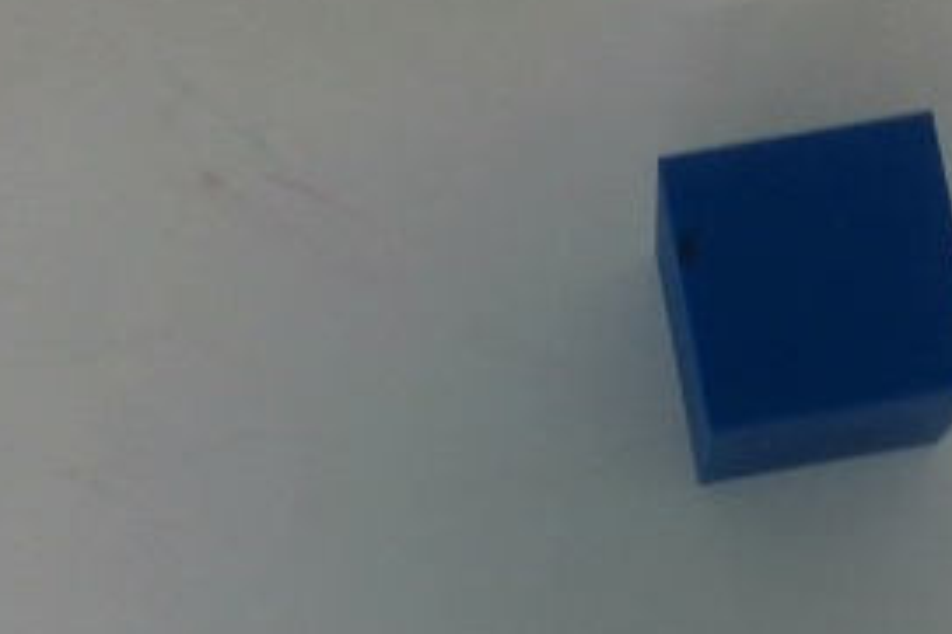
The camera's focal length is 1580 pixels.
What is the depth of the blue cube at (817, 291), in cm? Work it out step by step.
Actual span ≈ 5.7 cm
Opposite edges: (790, 138), (846, 452)
Span in the image = √((846 - 790)² + (452 - 138)²) = 319 px
Distance = focal length × actual span / span in the image = 1580 × 5.7 / 319 = 28.2 cm
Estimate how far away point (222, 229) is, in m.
0.323
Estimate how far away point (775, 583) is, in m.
0.311
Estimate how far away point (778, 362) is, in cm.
26.7
